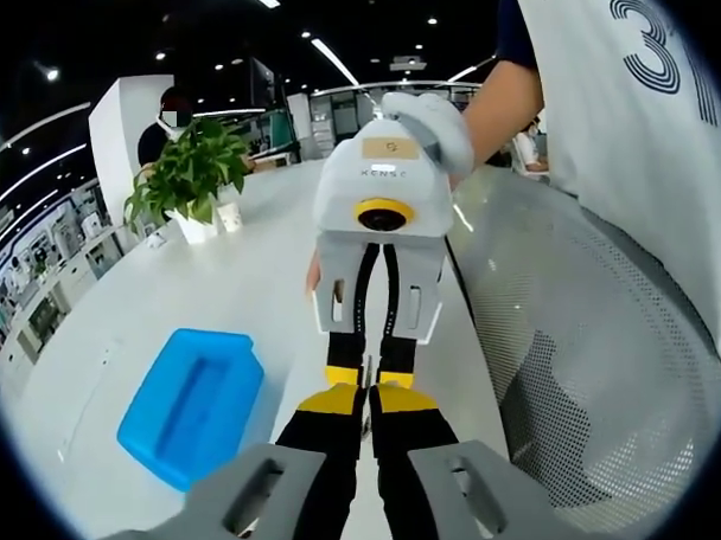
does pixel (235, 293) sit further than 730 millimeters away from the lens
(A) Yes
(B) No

B

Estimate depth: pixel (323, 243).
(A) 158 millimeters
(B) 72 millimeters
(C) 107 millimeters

A

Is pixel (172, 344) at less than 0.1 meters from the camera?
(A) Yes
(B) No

B

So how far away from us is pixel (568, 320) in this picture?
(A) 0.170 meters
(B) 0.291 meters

A

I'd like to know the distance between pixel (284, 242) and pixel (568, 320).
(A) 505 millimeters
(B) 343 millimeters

A

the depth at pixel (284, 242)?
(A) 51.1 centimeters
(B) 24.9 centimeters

A

